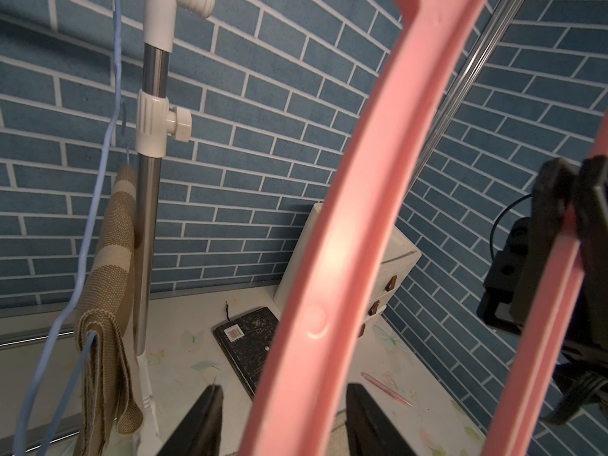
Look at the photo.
| range to the spot at (178,50) | 37.3 centimeters |
| distance from camera to the spot at (21,83) | 31.1 centimeters |
| larger camera distance the spot at (147,219) or the spot at (319,67) | the spot at (319,67) |
| range to the spot at (497,81) | 69.0 centimeters |
| the spot at (207,331) camera depth | 52.7 centimeters |
| viewer distance to the spot at (446,420) | 60.3 centimeters |
